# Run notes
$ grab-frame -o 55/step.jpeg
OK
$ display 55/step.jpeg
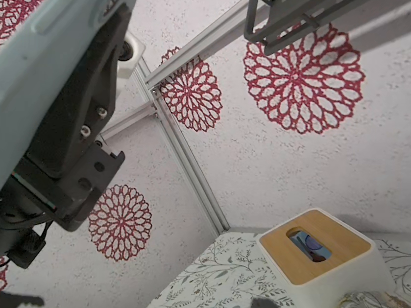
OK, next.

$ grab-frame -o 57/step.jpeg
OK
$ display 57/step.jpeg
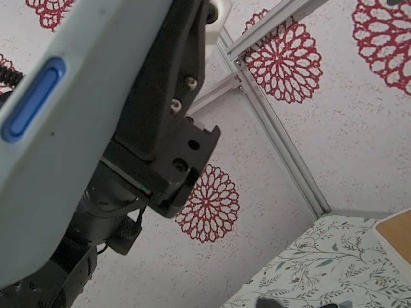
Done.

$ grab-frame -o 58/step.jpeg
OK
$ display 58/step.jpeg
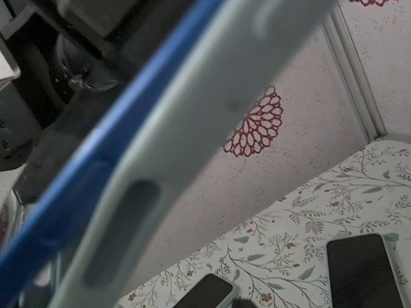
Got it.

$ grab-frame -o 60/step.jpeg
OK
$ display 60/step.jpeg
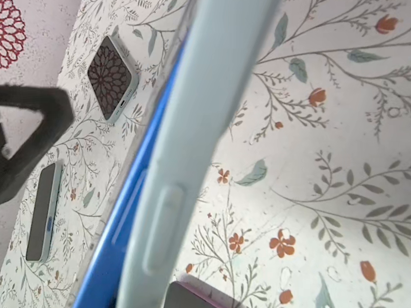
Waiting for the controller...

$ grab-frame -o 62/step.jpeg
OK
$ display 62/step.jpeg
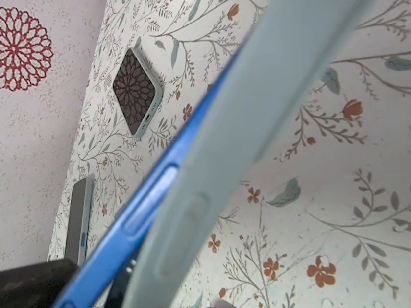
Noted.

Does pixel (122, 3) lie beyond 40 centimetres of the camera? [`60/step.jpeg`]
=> yes
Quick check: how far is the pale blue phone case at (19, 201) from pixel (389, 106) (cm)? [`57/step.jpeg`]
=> 67.6 centimetres
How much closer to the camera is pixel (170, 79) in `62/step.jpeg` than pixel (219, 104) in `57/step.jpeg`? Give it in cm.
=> 44.5 centimetres
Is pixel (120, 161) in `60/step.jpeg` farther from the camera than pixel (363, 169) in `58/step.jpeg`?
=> no
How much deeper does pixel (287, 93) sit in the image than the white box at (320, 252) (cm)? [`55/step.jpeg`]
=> 10.9 centimetres
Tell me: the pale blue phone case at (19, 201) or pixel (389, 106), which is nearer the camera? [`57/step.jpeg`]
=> the pale blue phone case at (19, 201)
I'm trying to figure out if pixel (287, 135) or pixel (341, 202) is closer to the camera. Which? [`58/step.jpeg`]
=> pixel (341, 202)
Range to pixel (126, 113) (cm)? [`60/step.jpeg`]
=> 41.4 centimetres
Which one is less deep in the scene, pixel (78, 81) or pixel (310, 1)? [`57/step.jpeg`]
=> pixel (78, 81)
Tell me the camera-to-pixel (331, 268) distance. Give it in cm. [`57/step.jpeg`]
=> 66.8 centimetres
